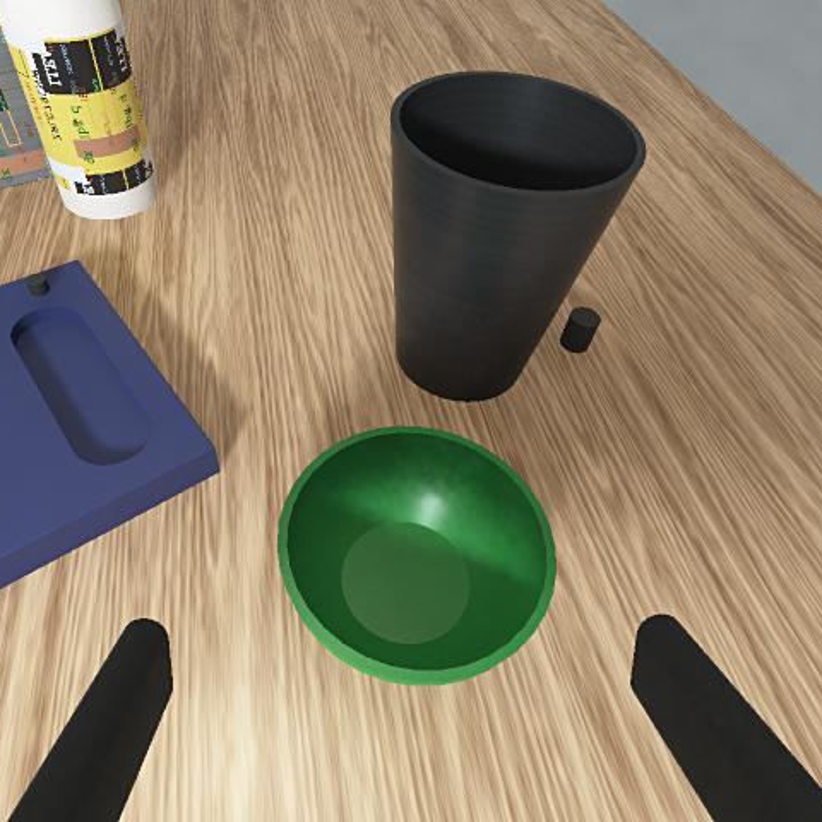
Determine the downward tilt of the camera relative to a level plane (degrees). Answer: 50°
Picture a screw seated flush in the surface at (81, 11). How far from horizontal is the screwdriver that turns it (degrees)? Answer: 0°
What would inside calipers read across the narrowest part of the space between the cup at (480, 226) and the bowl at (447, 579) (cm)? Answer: 4.2 cm
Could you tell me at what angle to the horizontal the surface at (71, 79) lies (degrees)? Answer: 90°
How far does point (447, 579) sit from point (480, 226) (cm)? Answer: 12.0 cm
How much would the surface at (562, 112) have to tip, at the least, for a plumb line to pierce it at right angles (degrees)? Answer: 83°
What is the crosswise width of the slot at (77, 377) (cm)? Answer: 2.9 cm
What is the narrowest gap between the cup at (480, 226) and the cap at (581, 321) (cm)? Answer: 2.0 cm
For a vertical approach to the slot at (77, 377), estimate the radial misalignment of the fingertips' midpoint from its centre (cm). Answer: 17.1 cm
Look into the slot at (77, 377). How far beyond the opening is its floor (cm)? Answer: 0.7 cm
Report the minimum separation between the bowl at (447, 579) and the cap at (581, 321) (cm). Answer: 10.6 cm
